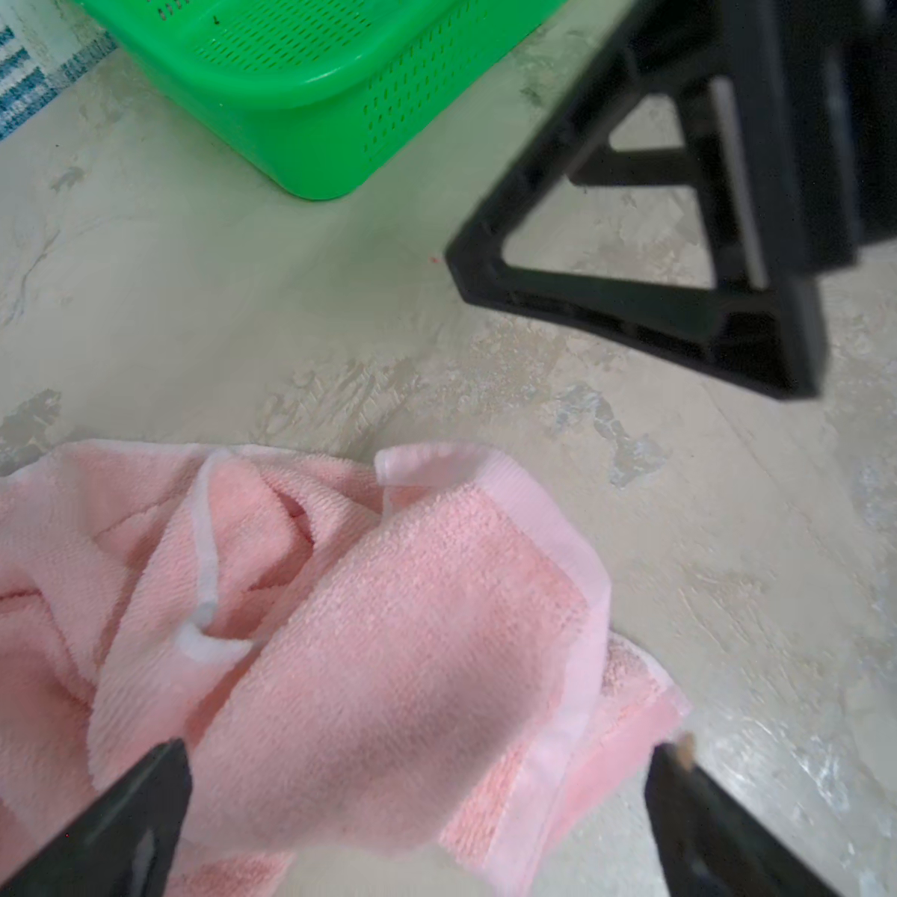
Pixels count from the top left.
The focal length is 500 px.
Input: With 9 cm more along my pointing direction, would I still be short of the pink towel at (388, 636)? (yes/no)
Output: no
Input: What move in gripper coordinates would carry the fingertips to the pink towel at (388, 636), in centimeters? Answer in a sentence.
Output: Go 0.7 cm to the left, 2.9 cm down and 4.7 cm forward.
